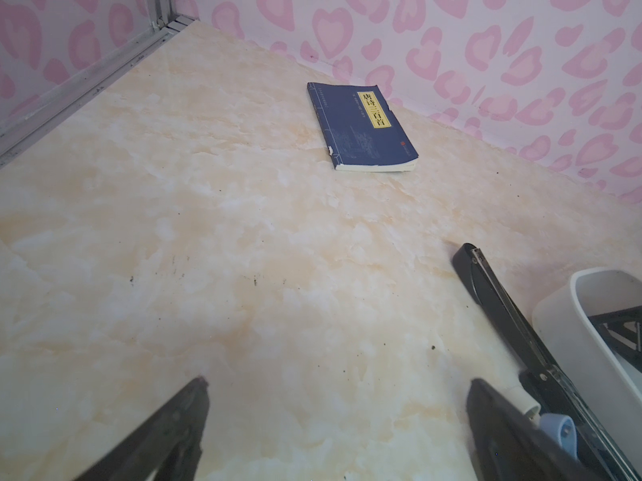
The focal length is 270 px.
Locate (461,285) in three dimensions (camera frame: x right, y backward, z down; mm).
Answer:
(168, -314, 50)

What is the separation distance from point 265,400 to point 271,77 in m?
0.44

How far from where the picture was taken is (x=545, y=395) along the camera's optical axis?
252mm

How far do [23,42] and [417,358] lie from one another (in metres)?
0.53

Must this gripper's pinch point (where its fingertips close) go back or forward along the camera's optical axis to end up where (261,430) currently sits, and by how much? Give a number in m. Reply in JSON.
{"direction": "forward", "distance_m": 0.098}

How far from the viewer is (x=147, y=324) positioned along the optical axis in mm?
210

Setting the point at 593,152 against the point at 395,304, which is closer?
the point at 395,304

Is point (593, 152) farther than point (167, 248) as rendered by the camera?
Yes

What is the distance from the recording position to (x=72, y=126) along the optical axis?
11.37 inches

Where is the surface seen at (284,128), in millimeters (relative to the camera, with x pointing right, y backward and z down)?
(-50, -383, -147)

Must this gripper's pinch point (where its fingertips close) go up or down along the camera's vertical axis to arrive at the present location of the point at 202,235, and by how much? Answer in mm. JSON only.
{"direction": "up", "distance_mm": 55}

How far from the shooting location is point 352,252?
0.30 metres

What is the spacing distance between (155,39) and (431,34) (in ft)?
1.50

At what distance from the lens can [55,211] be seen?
0.24 m

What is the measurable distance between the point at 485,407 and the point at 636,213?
0.83 meters

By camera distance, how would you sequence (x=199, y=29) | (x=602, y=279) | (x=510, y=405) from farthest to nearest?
(x=199, y=29)
(x=602, y=279)
(x=510, y=405)

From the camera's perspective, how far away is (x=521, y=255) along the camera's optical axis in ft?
1.23

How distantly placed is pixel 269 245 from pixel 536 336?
29.0cm

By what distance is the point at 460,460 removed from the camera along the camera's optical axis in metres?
0.21

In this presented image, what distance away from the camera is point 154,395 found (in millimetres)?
189

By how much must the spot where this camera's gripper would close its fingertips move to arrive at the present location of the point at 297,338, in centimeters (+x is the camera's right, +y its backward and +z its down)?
(-2.4, -13.9, 2.8)

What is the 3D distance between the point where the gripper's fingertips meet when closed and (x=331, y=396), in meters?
0.14

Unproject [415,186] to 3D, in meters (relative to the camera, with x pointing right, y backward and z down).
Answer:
(0.140, -0.393, -0.074)

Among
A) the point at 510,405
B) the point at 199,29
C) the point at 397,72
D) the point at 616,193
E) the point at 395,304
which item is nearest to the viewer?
the point at 510,405

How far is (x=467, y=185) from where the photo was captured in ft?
1.43

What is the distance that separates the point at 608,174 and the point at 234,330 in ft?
2.79

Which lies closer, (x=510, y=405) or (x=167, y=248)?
(x=510, y=405)
